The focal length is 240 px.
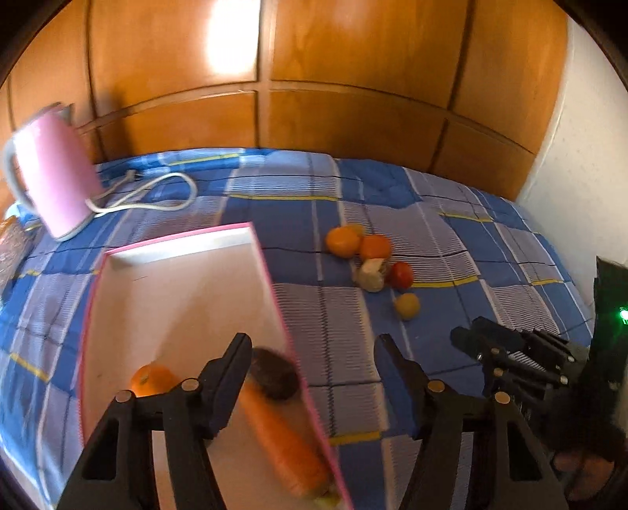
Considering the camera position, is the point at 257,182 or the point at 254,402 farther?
the point at 257,182

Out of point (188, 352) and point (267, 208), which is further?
point (267, 208)

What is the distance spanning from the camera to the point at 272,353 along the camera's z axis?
0.511ft

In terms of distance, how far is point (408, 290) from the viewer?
25.9 cm

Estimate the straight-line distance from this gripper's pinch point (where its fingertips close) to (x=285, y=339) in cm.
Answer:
5.1

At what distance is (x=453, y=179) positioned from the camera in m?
0.498

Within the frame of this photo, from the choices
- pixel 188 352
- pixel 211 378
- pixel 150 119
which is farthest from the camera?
pixel 150 119

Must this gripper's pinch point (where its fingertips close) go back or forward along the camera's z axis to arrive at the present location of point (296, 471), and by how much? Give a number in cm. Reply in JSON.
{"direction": "back", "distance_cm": 2.0}

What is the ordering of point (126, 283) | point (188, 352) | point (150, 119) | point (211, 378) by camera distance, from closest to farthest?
point (211, 378) → point (188, 352) → point (126, 283) → point (150, 119)

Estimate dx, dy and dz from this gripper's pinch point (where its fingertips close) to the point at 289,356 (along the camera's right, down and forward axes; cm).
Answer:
(-1.6, 2.6, 3.7)

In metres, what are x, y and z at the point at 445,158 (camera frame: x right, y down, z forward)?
(0.315, -0.271, 0.458)

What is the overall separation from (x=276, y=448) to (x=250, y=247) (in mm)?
205

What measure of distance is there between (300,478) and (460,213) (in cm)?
46.6

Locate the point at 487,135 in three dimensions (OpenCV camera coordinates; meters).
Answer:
(0.425, -0.333, 0.394)

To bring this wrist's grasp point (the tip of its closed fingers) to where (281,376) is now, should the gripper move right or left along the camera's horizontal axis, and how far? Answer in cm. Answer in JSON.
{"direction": "left", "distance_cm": 2.0}

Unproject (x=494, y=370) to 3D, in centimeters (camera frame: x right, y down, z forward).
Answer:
(11.3, 6.0, 10.9)

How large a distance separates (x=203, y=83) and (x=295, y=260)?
14.80 inches

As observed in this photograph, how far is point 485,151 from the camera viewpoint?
0.429 m

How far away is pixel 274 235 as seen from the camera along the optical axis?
293mm

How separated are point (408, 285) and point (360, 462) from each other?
0.602 ft

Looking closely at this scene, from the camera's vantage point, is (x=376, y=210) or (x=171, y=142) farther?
(x=171, y=142)

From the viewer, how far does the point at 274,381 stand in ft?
0.483

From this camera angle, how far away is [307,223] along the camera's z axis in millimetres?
317

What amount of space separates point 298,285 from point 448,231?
240 mm

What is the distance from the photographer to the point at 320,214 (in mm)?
331

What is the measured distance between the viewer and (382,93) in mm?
352

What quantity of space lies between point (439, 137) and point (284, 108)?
0.337 m
